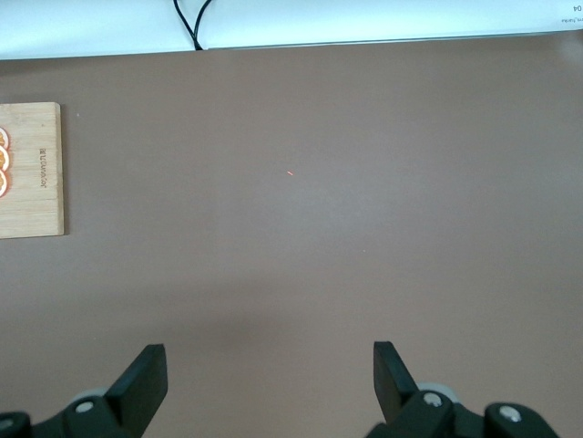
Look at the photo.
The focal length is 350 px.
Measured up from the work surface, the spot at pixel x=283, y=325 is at 0.000 meters.
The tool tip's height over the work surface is 0.477 meters.
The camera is 0.644 meters above the work surface.
